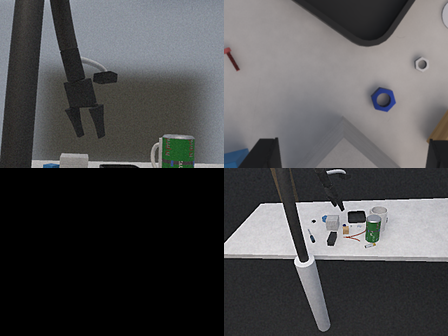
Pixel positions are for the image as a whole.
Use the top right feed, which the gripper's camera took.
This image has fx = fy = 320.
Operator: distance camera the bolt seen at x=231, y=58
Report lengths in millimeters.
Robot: approx. 234 mm
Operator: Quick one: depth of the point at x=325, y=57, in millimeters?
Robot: approx. 237 mm
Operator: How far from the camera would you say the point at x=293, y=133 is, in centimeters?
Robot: approx. 24.3 cm
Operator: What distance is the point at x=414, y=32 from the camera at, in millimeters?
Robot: approx. 235 mm
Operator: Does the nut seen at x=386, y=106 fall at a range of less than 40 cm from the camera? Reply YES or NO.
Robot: YES
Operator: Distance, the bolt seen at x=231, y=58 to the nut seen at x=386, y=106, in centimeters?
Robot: approx. 11.7 cm
